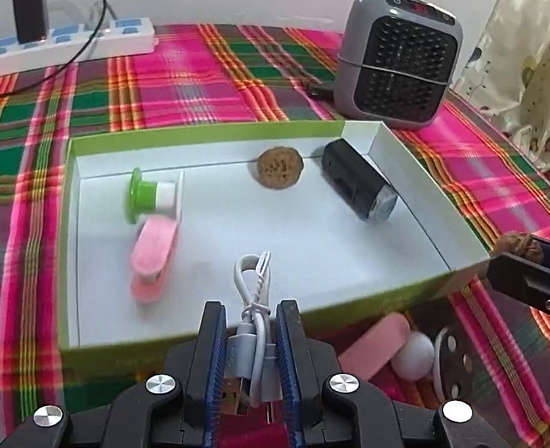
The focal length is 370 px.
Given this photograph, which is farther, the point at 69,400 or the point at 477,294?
the point at 477,294

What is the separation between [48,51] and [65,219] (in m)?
0.284

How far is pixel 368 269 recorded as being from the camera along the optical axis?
225 mm

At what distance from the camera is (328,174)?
0.280 meters

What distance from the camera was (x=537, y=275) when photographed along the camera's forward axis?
131 mm

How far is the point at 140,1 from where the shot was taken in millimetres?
467

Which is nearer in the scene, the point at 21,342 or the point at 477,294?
the point at 21,342

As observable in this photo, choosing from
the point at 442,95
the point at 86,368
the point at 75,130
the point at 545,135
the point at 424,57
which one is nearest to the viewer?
the point at 86,368

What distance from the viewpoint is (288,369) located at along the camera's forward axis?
0.278 ft

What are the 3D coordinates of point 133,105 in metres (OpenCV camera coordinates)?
(-0.125, -0.106, 0.302)

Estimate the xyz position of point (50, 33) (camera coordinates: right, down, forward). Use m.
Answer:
(-0.272, -0.235, 0.349)

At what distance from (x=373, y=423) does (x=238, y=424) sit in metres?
0.105

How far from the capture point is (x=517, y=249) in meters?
0.148

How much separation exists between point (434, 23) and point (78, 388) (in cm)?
37.1

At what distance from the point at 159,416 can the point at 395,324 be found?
13.6 centimetres

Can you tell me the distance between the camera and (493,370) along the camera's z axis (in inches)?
7.53

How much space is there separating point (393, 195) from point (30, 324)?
0.230 metres

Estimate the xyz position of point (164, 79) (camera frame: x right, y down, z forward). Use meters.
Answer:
(-0.111, -0.148, 0.346)

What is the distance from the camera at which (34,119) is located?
268 millimetres

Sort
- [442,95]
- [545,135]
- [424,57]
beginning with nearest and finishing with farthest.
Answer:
[424,57] < [442,95] < [545,135]

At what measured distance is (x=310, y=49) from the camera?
48.1 centimetres

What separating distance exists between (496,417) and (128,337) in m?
0.213
